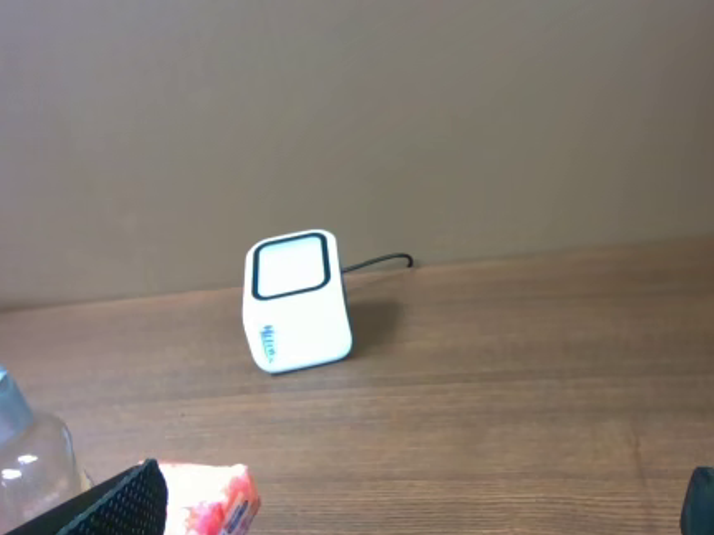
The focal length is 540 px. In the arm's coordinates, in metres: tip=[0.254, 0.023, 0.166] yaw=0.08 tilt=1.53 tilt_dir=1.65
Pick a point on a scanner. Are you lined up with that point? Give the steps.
Scanner: at (298, 301)
Spot straight below the gripper: below the image
Offset right in the image ≈ -0.130 m
Offset up in the image ≈ 0.341 m
Image right, in the arm's axes = (cos(yaw), sin(yaw)) = (cos(0.08), sin(0.08)) = (0.997, 0.080)
Image up, in the arm's axes = (-sin(yaw), cos(yaw)) = (-0.080, 0.997)
Move = offset right · image right + offset up · image up = -0.130 · (0.997, 0.080) + 0.341 · (-0.080, 0.997) = (-0.157, 0.330) m
Target = tip + move = (0.254, 0.023) + (-0.157, 0.330) = (0.097, 0.353) m
Length of the move = √((-0.157)² + 0.330²) = 0.365 m
Lined up (within 0.02 m)? 0.365 ≥ 0.02, so no
